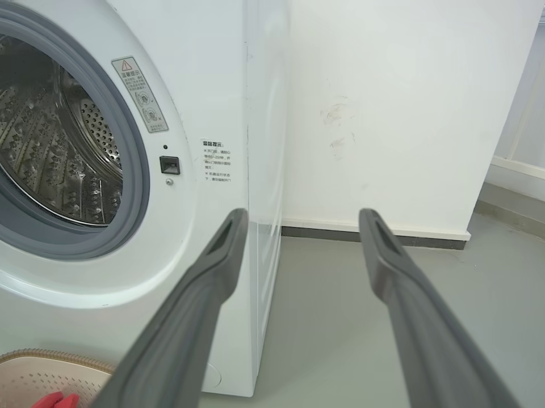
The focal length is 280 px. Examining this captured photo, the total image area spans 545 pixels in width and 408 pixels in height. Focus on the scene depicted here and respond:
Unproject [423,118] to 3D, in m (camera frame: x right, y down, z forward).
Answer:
(0.471, -0.268, 0.831)

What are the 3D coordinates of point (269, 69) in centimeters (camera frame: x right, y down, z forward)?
(-0.3, -19.9, 41.5)

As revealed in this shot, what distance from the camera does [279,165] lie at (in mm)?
698

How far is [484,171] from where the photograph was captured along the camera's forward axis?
859 mm

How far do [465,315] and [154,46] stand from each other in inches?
36.05

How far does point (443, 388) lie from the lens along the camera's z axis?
0.179 ft

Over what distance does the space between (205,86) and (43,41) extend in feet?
0.61

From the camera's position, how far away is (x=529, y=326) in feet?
2.26

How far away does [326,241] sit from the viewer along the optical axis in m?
1.06

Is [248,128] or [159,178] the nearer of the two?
[248,128]

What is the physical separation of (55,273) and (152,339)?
0.53 metres

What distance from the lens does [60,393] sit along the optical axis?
1.627 ft

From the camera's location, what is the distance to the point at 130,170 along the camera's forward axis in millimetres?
369

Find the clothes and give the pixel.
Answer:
[59,400]

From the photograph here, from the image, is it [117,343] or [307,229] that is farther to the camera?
[307,229]

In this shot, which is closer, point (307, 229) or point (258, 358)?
point (258, 358)

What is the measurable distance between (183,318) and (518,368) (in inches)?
34.17

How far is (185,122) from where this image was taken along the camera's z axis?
31.2 cm
